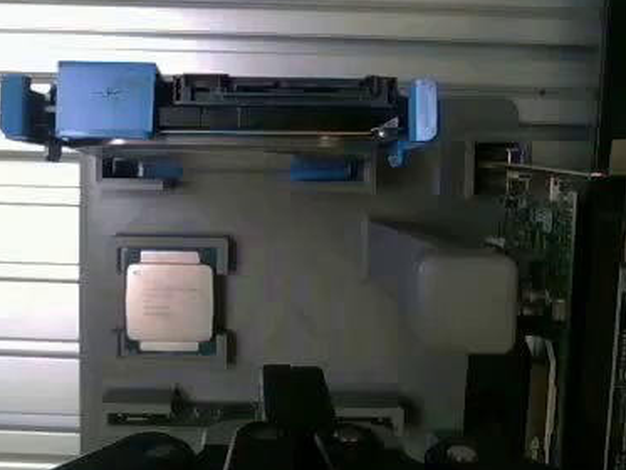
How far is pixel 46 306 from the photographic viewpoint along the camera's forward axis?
1.076 ft

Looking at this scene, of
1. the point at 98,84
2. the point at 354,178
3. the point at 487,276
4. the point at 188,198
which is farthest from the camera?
the point at 188,198

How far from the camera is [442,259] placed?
0.20 metres

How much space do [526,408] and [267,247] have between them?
0.441 feet

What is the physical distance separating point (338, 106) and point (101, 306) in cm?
19.6

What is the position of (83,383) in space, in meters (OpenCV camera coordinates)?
(-0.116, 0.075, 0.327)

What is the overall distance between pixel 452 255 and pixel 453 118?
0.15 metres

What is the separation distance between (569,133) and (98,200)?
9.43 inches

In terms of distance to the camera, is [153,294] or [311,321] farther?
[311,321]

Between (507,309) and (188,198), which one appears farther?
(188,198)

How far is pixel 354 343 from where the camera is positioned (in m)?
0.34

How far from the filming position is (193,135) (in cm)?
17.9

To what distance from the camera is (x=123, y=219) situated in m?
0.32

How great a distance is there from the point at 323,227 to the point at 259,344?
2.63 inches

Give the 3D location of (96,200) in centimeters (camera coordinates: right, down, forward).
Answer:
(-10.8, -1.7, 31.9)

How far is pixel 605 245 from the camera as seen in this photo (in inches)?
13.19

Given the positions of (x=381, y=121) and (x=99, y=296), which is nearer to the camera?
(x=381, y=121)

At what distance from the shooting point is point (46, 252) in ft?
1.07

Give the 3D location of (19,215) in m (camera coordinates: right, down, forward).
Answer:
(-0.150, -0.010, 0.323)

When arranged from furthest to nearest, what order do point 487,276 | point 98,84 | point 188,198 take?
point 188,198
point 487,276
point 98,84

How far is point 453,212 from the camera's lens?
0.33 metres

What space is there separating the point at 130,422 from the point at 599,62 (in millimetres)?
280

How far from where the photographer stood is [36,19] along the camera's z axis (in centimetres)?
31.5
